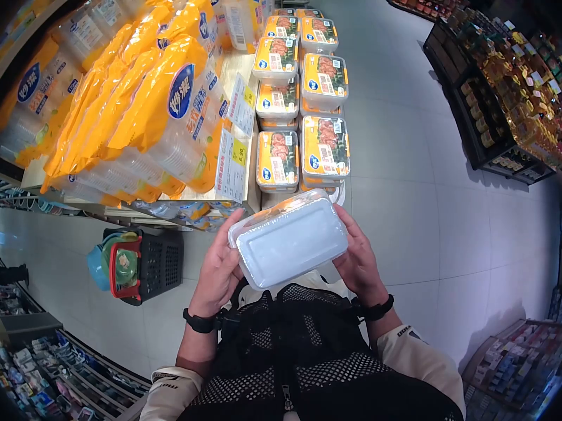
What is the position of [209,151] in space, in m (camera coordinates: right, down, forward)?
(-0.154, -0.128, 0.439)

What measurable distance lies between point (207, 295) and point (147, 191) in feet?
0.98

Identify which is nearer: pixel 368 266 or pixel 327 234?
pixel 327 234

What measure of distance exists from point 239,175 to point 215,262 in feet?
0.71

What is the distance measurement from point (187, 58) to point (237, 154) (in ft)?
0.79

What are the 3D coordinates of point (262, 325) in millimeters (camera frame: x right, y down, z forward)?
(-38, 228, 387)

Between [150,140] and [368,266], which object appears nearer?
[150,140]

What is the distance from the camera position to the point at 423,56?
180.5cm

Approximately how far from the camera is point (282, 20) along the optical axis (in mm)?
528

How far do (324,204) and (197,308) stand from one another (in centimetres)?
26.4

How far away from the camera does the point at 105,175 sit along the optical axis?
33.4 centimetres

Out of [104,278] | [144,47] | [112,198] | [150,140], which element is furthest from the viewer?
[104,278]

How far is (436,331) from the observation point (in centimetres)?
146.6

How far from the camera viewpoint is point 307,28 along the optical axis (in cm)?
51.2

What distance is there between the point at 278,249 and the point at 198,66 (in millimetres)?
364

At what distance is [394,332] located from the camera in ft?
1.05

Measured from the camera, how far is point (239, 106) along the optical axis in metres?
0.47

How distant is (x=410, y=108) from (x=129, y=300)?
2.52 metres

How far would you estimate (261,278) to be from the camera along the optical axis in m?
0.27

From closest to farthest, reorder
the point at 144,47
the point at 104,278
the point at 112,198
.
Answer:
the point at 144,47
the point at 112,198
the point at 104,278

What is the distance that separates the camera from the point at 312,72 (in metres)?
0.47

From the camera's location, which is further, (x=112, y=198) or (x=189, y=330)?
(x=112, y=198)

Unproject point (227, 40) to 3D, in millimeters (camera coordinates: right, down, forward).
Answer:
(-186, -585, 558)
